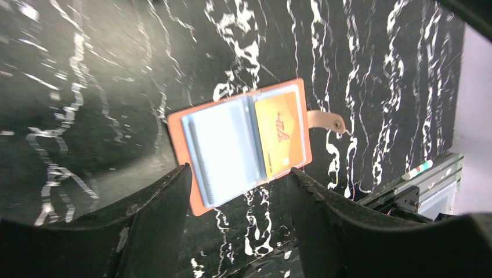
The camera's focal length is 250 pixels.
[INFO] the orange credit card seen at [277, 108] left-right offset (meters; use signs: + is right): 0.041
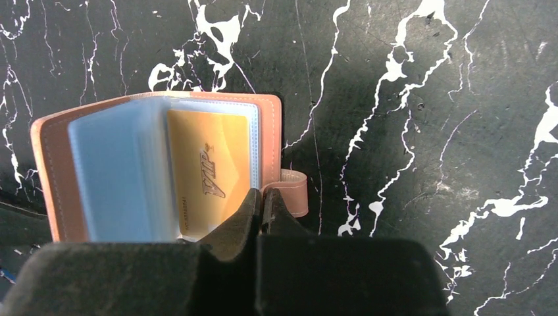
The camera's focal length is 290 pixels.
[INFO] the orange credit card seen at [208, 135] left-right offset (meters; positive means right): -0.033
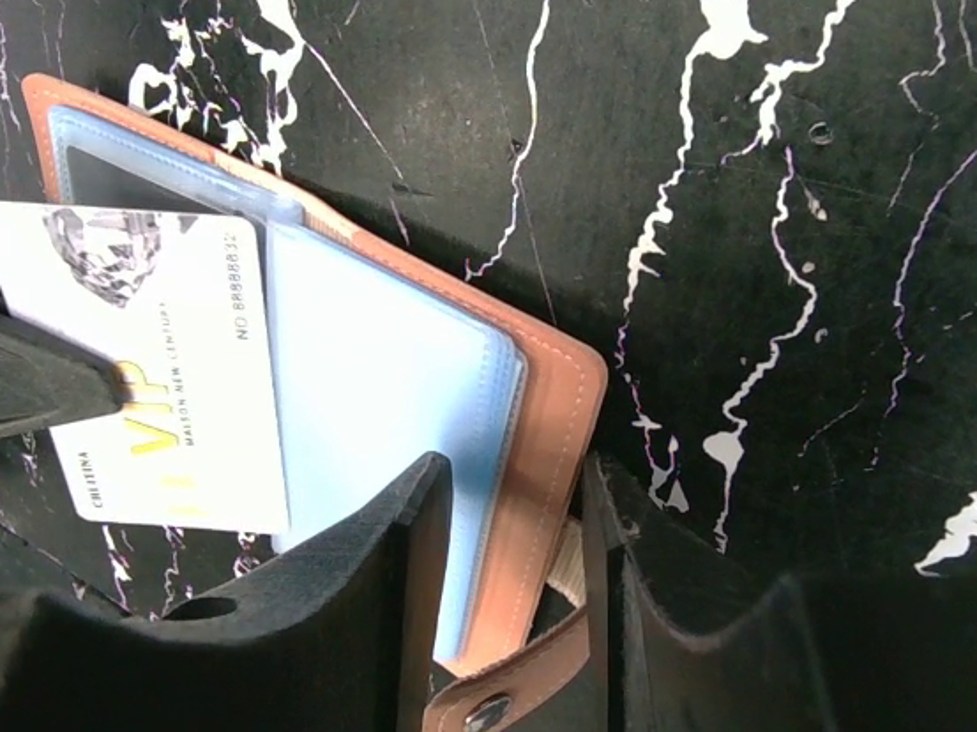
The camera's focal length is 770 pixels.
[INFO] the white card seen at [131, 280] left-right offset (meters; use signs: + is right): -0.080
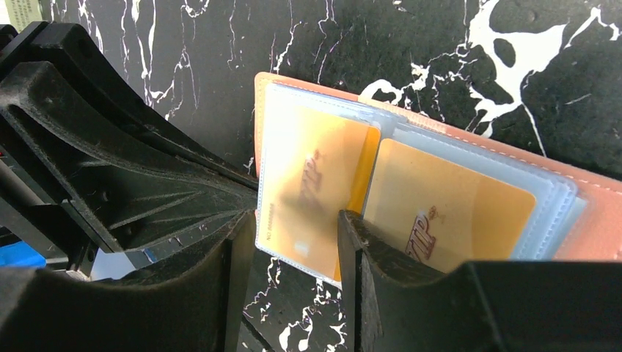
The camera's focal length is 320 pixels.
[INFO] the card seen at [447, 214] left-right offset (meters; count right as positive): 0.056
